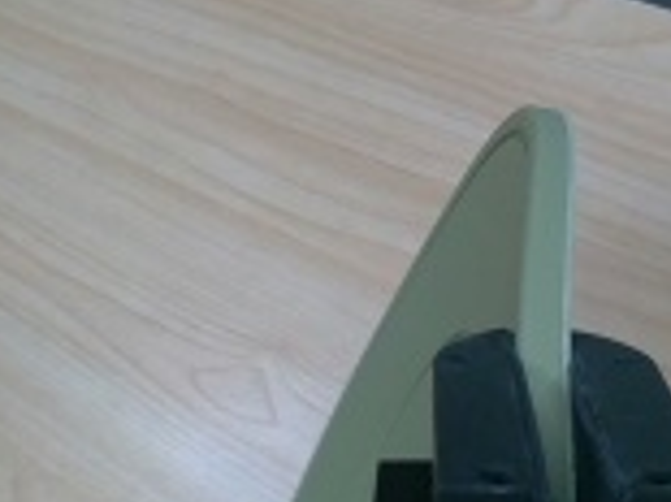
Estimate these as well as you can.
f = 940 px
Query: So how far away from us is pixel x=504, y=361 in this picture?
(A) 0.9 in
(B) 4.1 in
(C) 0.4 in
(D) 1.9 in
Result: B
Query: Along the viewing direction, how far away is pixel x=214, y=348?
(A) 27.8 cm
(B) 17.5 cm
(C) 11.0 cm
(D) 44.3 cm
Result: A
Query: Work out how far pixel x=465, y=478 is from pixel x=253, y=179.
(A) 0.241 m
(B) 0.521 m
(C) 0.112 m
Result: A
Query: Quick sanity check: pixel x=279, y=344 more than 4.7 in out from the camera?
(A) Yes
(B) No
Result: A
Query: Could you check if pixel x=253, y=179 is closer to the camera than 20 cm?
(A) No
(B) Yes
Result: A
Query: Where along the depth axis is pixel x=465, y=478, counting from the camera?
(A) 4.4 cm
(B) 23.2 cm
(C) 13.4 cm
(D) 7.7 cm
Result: D
